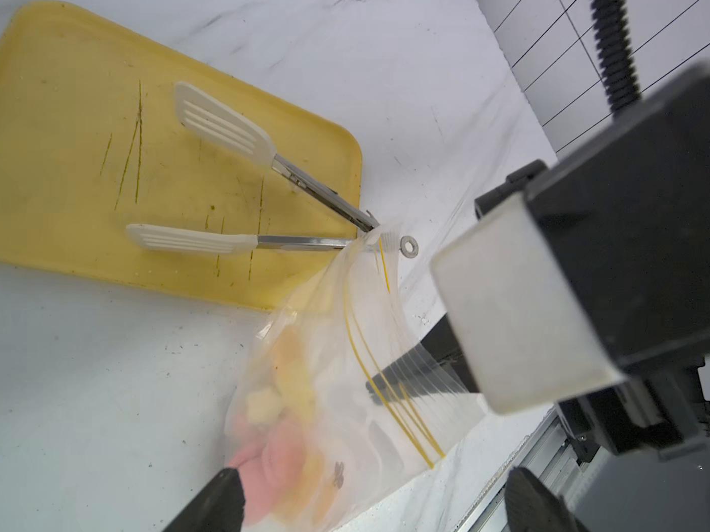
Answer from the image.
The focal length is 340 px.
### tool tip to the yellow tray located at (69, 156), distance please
32.4 centimeters

